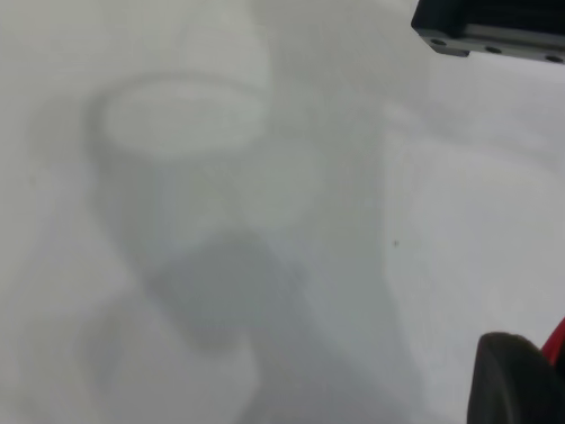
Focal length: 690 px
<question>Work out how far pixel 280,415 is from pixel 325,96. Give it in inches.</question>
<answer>About 6.6 inches apart.</answer>
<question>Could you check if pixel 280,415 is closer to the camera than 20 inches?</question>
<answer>Yep</answer>
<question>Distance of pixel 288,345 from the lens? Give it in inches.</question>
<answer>It's roughly 10.9 inches from the lens.</answer>
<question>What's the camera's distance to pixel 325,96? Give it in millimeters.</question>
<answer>354 millimeters, roughly.</answer>
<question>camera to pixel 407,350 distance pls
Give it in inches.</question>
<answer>11.8 inches, roughly.</answer>
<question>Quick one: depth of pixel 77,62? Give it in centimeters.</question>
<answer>Roughly 29.9 centimeters from the viewpoint.</answer>
